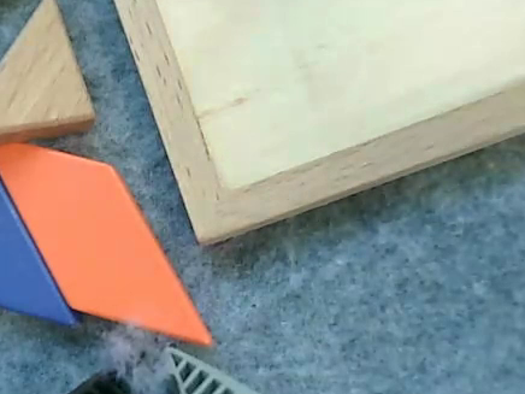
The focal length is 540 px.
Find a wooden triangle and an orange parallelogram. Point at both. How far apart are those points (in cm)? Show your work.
Wooden triangle: at (36, 96), depth ≈ 12.6 cm
Orange parallelogram: at (111, 270), depth ≈ 12.6 cm
Gap across the image ≈ 4.4 cm
Depth gap = 12.6 − 12.6 = 0.0 cm
Distance = √(gap across the image² + depth gap²) = √(4.4² + 0.0²) = 4.4 cm
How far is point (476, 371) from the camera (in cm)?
12.7
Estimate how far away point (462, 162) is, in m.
0.130
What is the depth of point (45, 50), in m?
0.129
